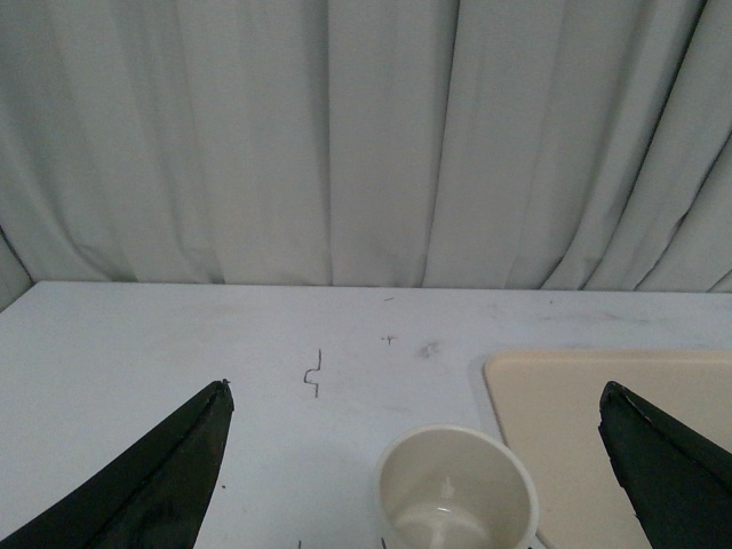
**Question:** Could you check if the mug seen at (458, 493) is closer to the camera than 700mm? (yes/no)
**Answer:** Yes

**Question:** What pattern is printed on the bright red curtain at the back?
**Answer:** The curtain at the back is plain grey, not bright red, and has no printed pattern.

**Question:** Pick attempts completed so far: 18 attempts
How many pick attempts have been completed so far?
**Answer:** 18 pick attempts have been completed so far.

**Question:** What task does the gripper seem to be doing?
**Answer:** Possibly reaching for a cup

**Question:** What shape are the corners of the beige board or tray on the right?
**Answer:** The corner that can be seen is rounded.

